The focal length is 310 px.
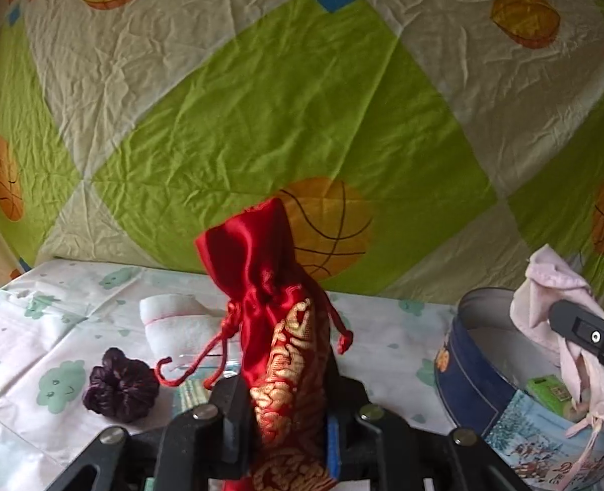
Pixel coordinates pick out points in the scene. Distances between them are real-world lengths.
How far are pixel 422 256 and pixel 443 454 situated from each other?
1.187 ft

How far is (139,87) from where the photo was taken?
0.306 m

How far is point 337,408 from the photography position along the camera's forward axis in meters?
0.077

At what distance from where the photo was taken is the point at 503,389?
162mm

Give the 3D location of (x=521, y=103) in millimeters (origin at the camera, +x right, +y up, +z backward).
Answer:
(291, 197, -300)

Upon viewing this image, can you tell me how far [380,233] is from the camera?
0.373 metres

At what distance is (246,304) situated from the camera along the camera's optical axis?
0.099 meters

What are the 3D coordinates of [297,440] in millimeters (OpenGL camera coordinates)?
(-1, -53, -73)

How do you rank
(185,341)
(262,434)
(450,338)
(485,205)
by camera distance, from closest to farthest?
(262,434), (185,341), (450,338), (485,205)

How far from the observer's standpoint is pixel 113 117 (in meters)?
0.318

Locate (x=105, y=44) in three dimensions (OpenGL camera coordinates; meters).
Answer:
(-0.255, 0.281, -0.284)

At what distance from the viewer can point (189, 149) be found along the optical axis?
0.332 metres

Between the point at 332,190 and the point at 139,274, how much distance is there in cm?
29.4

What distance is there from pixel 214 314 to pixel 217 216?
14.1 centimetres

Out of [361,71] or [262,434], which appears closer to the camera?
[262,434]

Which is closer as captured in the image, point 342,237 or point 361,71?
point 361,71

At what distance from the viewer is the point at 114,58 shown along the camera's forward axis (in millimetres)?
293

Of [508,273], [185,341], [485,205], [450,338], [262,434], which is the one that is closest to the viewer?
[262,434]

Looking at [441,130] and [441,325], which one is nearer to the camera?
[441,130]

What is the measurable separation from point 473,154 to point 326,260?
23.5cm

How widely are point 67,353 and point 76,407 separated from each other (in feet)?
0.246

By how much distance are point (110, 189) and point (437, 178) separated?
41.6 centimetres

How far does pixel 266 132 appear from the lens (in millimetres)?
325
